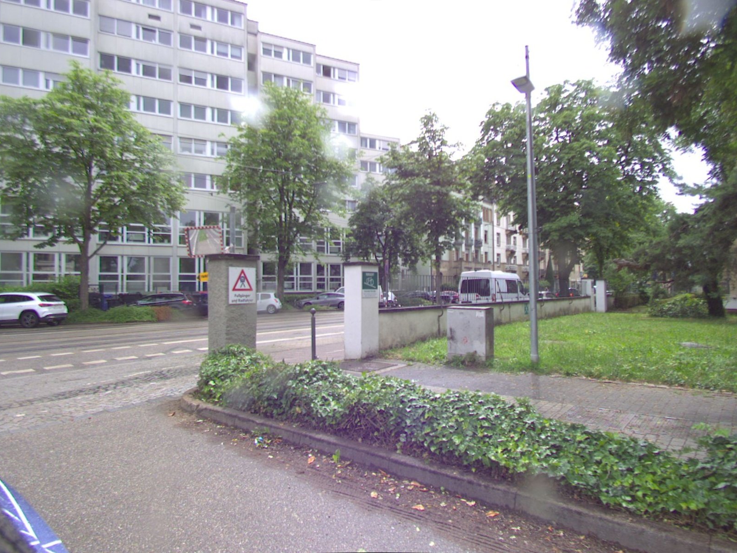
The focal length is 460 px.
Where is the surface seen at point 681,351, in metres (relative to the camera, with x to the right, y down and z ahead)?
(5.72, 1.33, 8.27)

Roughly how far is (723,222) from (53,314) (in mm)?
27212

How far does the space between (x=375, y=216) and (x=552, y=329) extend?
3068 centimetres

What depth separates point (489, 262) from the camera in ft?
248

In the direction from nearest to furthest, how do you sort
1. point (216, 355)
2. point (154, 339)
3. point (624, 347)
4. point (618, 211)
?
point (624, 347) → point (216, 355) → point (154, 339) → point (618, 211)

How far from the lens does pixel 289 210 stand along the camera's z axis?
34.9m

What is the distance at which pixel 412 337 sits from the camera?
10.3 metres

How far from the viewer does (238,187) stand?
35256mm

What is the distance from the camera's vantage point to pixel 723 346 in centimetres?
927

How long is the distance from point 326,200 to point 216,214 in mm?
11657

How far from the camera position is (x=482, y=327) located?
7.93 meters

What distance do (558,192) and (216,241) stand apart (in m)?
26.9

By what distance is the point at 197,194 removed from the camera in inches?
1489

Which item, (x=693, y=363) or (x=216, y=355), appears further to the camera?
(x=216, y=355)

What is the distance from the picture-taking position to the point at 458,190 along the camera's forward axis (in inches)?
764

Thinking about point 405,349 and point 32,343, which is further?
point 32,343

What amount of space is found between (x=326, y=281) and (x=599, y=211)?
27.1 meters

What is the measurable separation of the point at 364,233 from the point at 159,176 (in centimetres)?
1958

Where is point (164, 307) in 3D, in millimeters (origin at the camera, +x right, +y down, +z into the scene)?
(-11072, 1645, 25192)

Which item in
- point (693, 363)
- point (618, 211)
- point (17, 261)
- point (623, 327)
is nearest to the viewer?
point (693, 363)

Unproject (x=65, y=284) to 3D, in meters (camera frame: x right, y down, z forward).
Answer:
(-19.21, 0.46, 29.64)

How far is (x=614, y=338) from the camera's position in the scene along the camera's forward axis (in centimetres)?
1089

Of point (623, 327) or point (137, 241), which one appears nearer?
point (623, 327)
